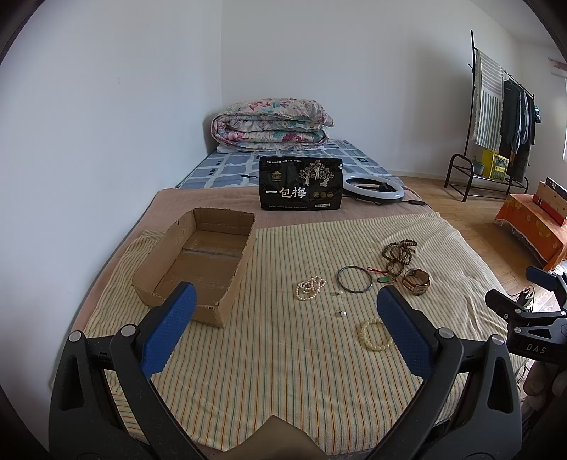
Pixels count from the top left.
If a slot were cut just big enough for the wristwatch to pass through lying flat, could the black snack bag located at (300,184) also pass through it? no
If a camera held a short fixed distance away must tile images to capture a whole object, which of the wristwatch or the black snack bag located at (300,184) would need more tiles? the black snack bag
